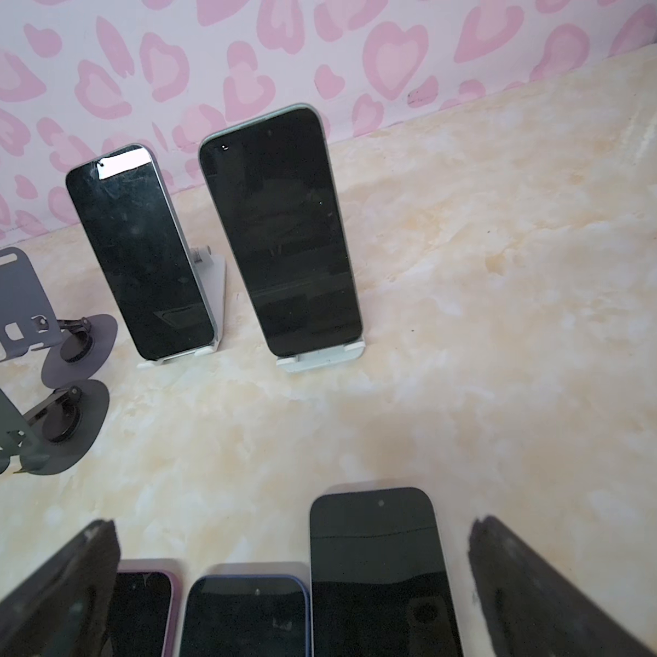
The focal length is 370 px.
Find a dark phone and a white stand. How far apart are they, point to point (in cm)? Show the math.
Dark phone: at (116, 188), depth ~ 26.6 cm
White stand: at (346, 352), depth ~ 26.9 cm
Offset across the image ~ 20.0 cm
Depth offset = 26.9 - 26.6 = 0.3 cm
Total distance = sqrt(offset across the image**2 + depth offset**2) = sqrt(20.0**2 + 0.3**2) = 20.0 cm
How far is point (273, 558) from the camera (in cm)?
21.8
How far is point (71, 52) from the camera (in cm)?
42.3
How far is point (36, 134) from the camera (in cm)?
48.9
